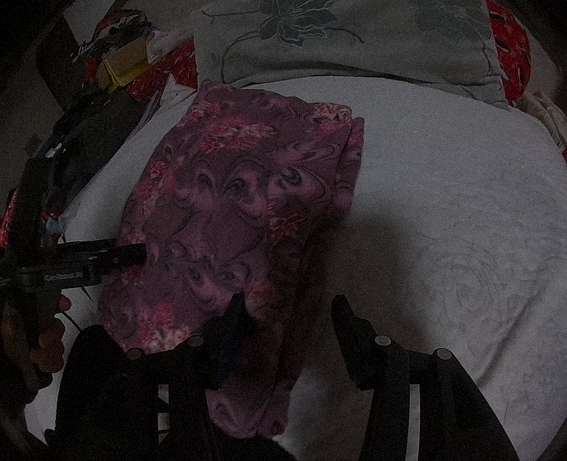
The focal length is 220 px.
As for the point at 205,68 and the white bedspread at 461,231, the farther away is the point at 205,68.
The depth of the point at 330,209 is 5.3 in.
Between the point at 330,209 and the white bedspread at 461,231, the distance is 3.8 in.
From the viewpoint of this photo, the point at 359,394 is 3.7 in away.
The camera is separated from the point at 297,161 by 5.3 in.
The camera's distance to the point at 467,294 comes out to 3.8 in.
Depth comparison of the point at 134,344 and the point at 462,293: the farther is the point at 134,344.
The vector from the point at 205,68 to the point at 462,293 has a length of 21.5 in.
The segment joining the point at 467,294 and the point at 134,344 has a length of 9.1 in.
